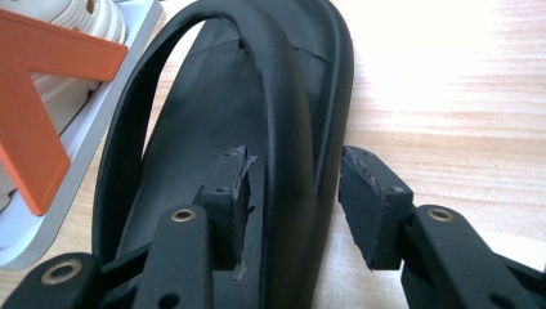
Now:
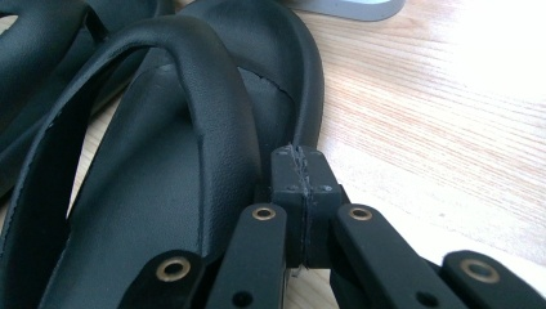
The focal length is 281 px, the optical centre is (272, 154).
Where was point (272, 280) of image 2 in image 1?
on the gripper
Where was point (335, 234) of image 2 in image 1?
on the gripper
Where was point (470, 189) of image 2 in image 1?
out of view
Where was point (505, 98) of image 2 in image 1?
out of view
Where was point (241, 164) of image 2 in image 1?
moved
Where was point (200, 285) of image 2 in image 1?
on the gripper
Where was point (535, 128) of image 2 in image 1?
out of view
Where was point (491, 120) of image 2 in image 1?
out of view
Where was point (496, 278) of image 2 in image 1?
on the gripper
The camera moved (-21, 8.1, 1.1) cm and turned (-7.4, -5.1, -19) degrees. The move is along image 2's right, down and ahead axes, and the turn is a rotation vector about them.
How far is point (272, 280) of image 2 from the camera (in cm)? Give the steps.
Same point in image 1: it moves with the camera, so can't triangulate
Depth by eye ≈ 5.1 cm
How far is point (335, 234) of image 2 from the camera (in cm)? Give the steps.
Same point in image 1: it moves with the camera, so can't triangulate
Depth by eye ≈ 7.2 cm
